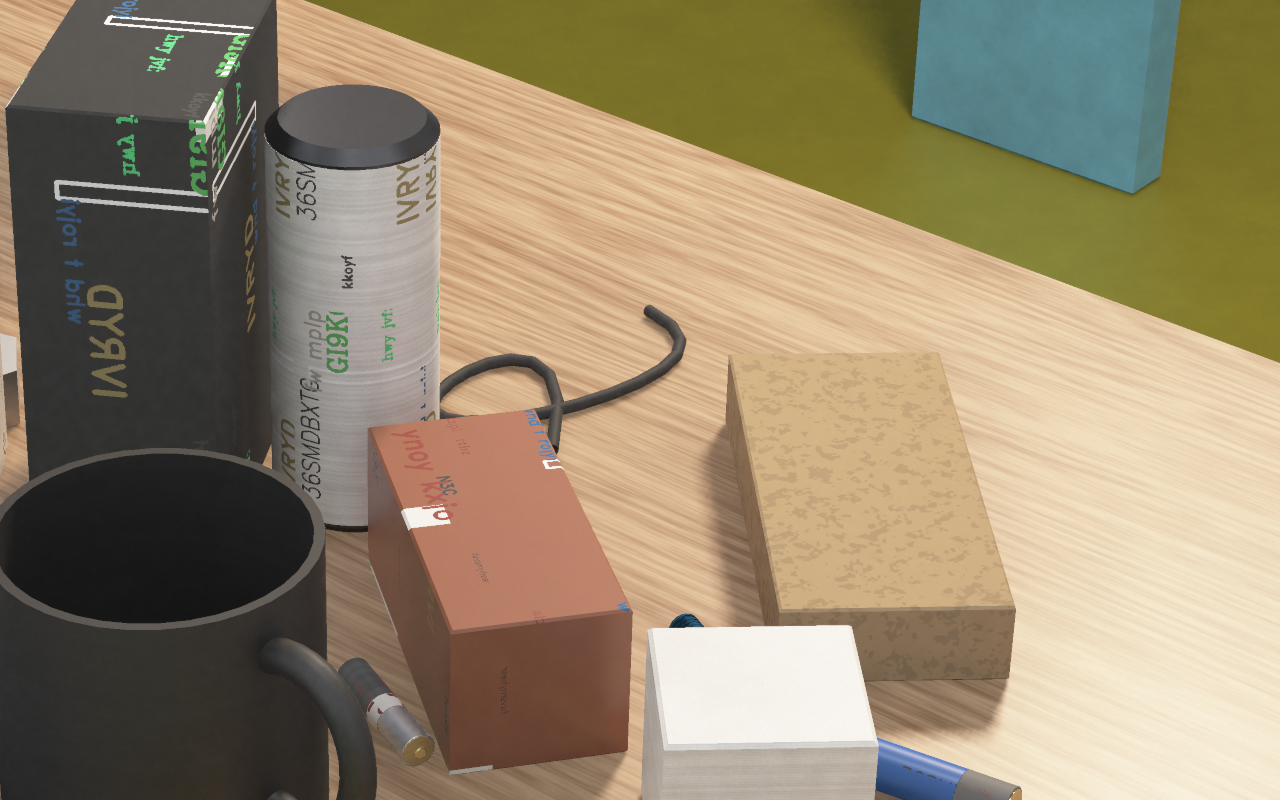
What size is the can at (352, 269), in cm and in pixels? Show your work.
Real size ≈ 14.0 cm
Edge pixels: (352, 84), (352, 531)
Size in the image = 531 - 84 = 447 px
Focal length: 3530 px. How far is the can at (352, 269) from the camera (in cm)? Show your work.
Depth = focal length · real size / size in the image = 3530 · 14.0 / 447 = 110.6 cm
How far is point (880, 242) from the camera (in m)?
1.29
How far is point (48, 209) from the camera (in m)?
1.04
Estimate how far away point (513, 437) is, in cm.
106.8
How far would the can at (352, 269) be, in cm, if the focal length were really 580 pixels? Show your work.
Depth = focal length · real size / size in the image = 580 · 14.0 / 447 = 18.2 cm
